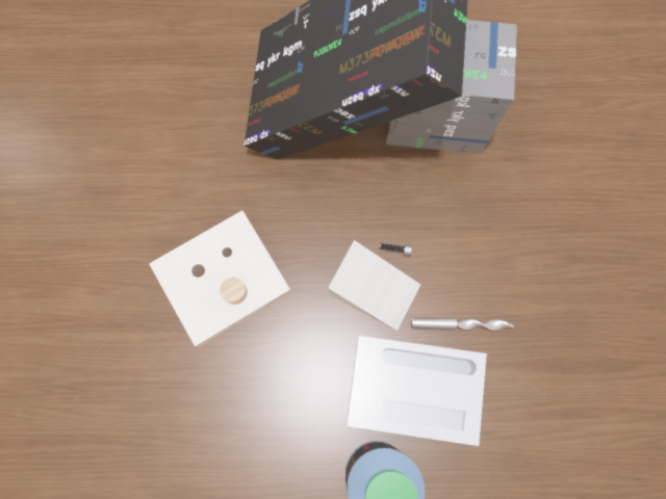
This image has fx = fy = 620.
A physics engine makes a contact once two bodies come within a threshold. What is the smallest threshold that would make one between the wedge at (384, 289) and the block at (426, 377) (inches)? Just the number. 0.4
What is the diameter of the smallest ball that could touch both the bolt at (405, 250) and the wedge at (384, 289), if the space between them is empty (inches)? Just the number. 0.4
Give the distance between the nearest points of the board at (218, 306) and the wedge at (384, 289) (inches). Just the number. 1.2
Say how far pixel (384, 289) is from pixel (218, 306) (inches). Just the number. 5.2
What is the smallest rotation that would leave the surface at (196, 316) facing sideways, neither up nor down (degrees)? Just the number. 90
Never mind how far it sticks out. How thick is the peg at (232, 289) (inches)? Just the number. 0.8
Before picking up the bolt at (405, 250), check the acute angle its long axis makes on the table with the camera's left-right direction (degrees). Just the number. 9
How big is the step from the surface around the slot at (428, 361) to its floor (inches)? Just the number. 0.7
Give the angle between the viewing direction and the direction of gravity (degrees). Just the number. 13
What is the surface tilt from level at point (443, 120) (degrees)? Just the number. 90
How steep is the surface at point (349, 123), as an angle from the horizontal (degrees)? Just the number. 90
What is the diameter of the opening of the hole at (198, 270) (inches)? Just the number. 0.4
